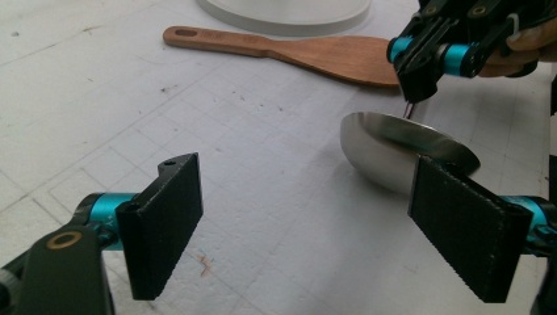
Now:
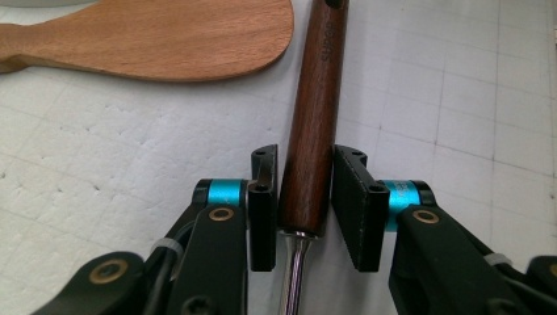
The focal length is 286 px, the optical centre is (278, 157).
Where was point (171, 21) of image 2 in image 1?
[342, 56]
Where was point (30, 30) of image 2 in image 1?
[275, 42]
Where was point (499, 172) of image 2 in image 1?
[508, 162]
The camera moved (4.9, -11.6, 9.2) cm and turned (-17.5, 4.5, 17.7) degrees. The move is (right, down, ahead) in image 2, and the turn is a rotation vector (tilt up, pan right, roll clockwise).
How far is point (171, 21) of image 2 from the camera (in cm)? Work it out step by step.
In image 1: (342, 56)
Lens distortion: small
Corrected for the turn = (342, 56) rotated by (17.5, -4.5, -17.7) degrees = (274, -70)
Parallax in x = 274 - 171 = 103 px
Pixels from centre = 274 - 278 = -4 px
Depth = (focal length * move right - pixels from centre * move ahead) / parallax = (286 * 4.9 - (-4) * 9.2) / 103 = (1401.4 - (-36.8)) / 103 = 1438.2 / 103 = 14.0 cm
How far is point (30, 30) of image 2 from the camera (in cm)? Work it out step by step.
In image 1: (275, 42)
Lens distortion: small
Corrected for the turn = (275, 42) rotated by (17.5, -4.5, -17.7) degrees = (192, -66)
Parallax in x = 192 - 30 = 162 px
Pixels from centre = 192 - 278 = -86 px
Depth = (focal length * move right - pixels from centre * move ahead) / parallax = (286 * 4.9 - (-86) * 9.2) / 162 = (1401.4 - (-791.2)) / 162 = 2192.6 / 162 = 13.5 cm
